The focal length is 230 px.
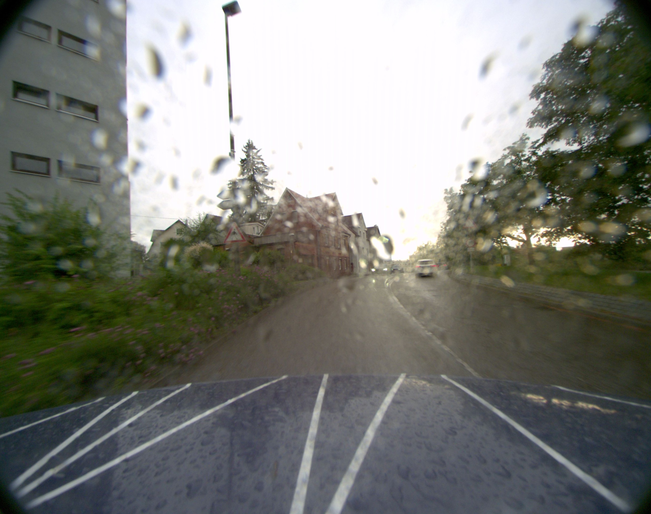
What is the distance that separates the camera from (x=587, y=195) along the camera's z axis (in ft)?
29.9

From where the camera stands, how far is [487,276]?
12.5 metres

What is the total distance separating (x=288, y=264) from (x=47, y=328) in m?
17.7

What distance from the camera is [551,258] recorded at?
24245 millimetres

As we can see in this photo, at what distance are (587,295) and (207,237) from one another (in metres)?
28.5

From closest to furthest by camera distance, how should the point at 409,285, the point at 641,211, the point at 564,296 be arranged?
the point at 564,296, the point at 641,211, the point at 409,285

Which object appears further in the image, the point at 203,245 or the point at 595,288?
the point at 203,245

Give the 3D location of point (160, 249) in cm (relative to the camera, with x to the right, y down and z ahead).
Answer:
(-3082, -191, 4230)

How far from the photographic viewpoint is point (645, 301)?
5396mm

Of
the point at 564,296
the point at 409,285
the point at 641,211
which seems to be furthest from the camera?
the point at 409,285

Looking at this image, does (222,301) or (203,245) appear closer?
(222,301)

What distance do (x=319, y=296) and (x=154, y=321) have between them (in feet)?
23.7

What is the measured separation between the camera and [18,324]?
3.13 m

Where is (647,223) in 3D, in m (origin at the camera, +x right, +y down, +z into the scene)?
(10.73, -1.20, 7.64)

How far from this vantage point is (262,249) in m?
22.3

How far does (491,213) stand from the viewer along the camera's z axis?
17.7 meters

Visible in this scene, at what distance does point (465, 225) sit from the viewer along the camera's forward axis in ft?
57.8

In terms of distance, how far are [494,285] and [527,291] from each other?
2.00m

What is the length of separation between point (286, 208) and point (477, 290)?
863 inches

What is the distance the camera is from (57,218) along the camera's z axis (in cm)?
511

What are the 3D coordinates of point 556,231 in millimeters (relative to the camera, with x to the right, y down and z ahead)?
(11696, -1460, 11656)

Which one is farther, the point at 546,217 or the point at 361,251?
the point at 361,251

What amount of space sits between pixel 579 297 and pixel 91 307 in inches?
439
